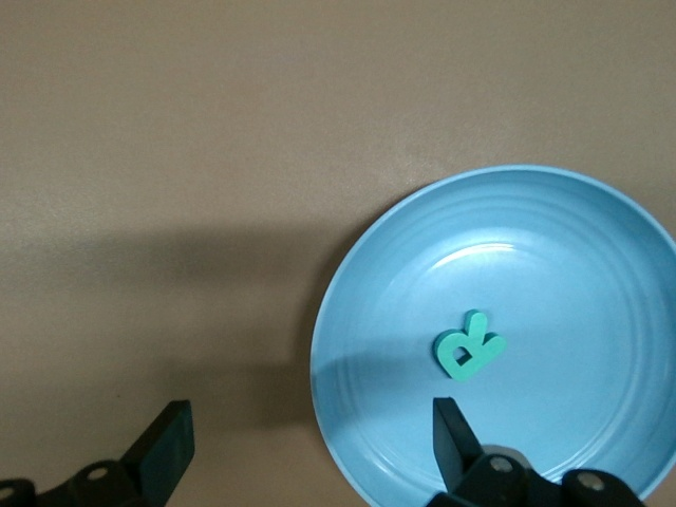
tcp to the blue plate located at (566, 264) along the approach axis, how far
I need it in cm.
5.6
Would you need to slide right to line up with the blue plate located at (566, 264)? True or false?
True.
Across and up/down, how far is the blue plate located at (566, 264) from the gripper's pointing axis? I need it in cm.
right 13.1, then up 4.8
